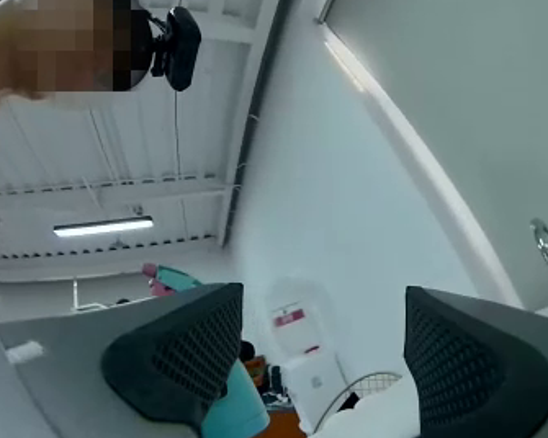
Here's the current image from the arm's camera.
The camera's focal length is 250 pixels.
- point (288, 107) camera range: 4.9 ft
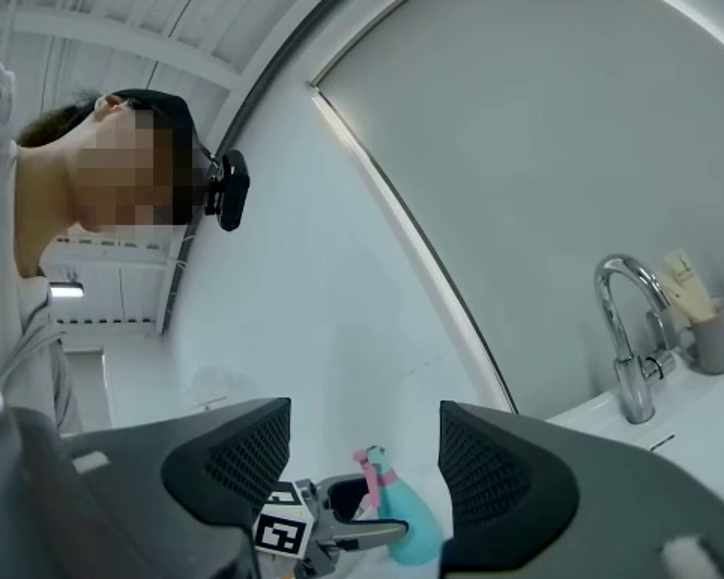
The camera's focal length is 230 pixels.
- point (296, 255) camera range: 2.6 ft
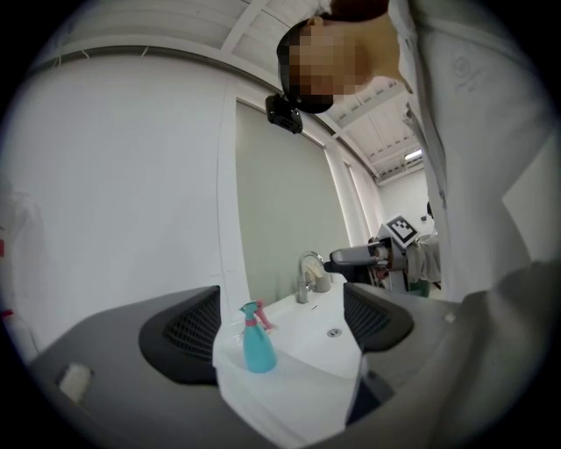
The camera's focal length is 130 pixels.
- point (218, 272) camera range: 1.5 ft
